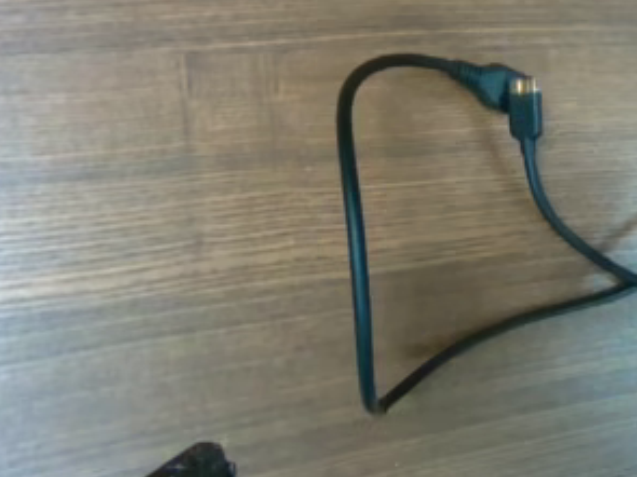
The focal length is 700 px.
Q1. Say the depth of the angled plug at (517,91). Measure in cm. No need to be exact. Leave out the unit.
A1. 33

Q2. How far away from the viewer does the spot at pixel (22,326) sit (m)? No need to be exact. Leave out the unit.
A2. 0.30

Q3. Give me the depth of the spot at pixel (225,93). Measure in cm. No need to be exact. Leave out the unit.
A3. 31

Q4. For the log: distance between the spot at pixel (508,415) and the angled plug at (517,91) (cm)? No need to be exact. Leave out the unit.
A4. 16

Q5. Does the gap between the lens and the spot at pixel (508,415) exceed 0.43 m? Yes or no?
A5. no

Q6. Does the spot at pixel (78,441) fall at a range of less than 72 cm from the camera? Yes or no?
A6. yes

